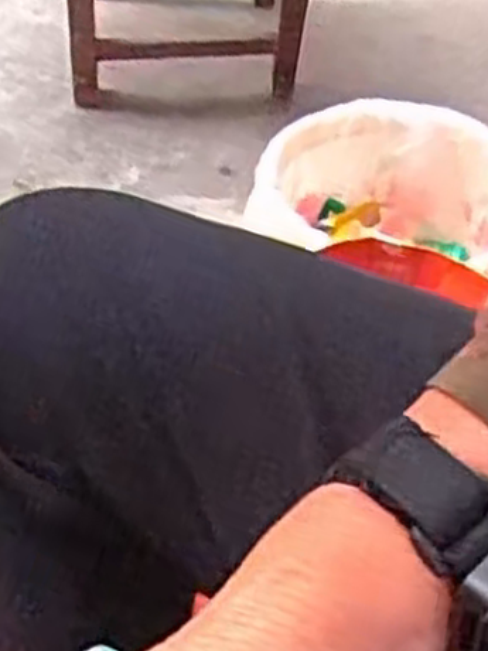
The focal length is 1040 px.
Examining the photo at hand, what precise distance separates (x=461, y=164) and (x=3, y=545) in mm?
563

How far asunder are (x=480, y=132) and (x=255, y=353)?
535mm

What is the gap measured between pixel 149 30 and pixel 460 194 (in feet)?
1.949

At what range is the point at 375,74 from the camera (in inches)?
52.29

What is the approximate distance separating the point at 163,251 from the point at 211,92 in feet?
2.778

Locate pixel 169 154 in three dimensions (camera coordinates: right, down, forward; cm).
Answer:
(-8.6, -19.5, 118.2)

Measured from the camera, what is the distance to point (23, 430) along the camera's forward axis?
467 millimetres

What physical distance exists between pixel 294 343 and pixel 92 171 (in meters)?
0.797

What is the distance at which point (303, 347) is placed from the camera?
1.393ft

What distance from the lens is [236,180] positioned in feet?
3.818

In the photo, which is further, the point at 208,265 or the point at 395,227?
the point at 395,227

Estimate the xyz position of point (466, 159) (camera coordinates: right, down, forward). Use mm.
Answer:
(197, -147, 908)

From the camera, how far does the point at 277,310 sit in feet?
1.415

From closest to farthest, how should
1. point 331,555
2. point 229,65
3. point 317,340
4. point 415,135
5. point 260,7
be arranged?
point 331,555 → point 317,340 → point 415,135 → point 229,65 → point 260,7

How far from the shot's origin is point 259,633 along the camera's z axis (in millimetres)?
256

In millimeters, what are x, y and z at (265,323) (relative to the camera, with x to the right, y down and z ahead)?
(9, -1, 428)

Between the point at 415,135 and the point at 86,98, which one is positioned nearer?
the point at 415,135

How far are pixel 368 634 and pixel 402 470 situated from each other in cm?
4.1

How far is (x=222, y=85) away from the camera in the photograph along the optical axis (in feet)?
4.114

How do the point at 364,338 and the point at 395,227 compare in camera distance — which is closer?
the point at 364,338

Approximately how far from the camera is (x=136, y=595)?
18.90 inches

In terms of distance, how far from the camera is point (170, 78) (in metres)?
1.237

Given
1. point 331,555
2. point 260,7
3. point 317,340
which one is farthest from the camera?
point 260,7
